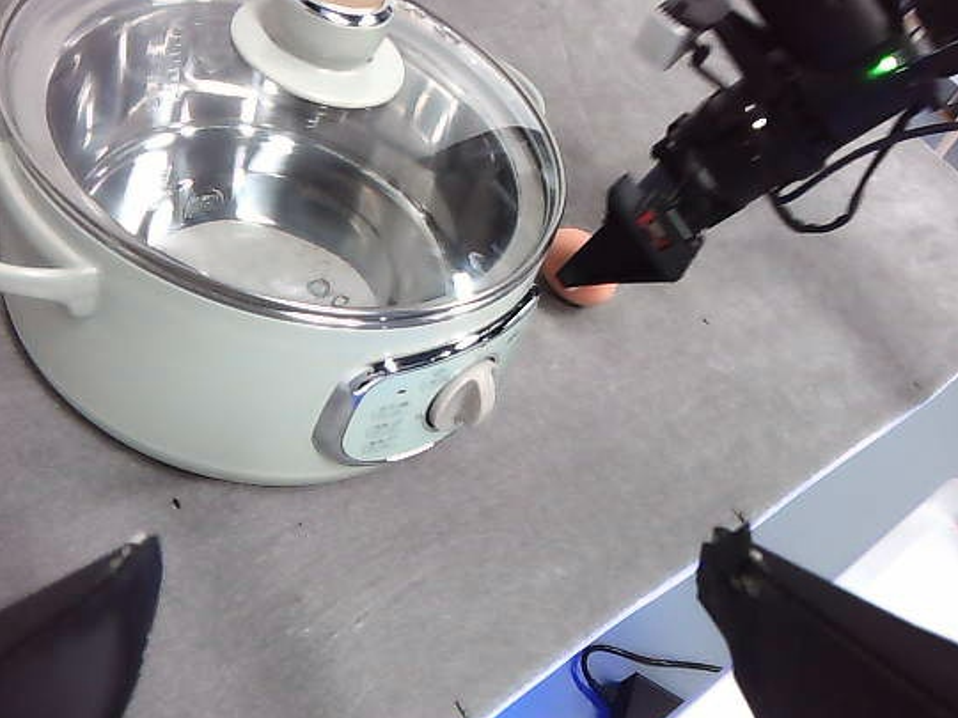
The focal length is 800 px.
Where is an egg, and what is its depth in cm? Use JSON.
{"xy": [573, 236], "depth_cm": 52.5}
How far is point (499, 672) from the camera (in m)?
0.376
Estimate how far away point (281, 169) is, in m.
0.450
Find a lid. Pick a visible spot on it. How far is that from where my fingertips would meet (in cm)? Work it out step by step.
Where the fingertips would meet: at (435, 558), depth ~ 13.3 cm
Lid: at (325, 160), depth ~ 44.5 cm
Ahead = object depth - fingertip depth = 44.5 - 13.3 = 31.2 cm
Right of the fingertips ~ -6.1 cm
Down from the fingertips ~ -15.7 cm
Total distance = sqrt(ahead**2 + right**2 + down**2) = sqrt(31.2**2 + (-6.1)**2 + (-15.7)**2) = 35.5 cm
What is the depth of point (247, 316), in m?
0.279
